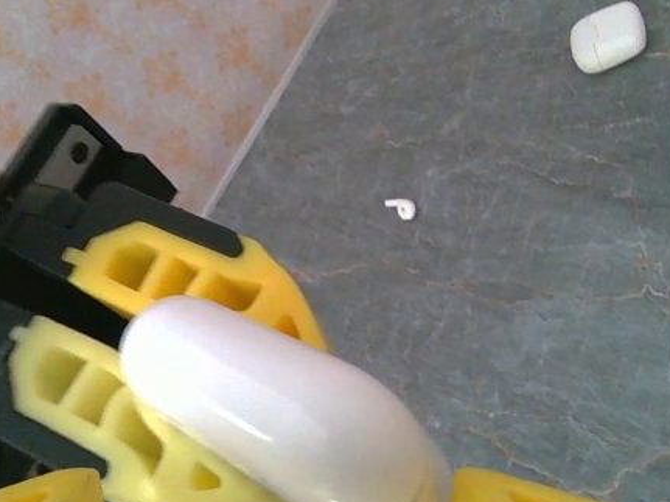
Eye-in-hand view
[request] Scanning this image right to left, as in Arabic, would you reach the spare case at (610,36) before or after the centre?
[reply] Before.
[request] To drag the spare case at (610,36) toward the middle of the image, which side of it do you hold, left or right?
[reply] Left.
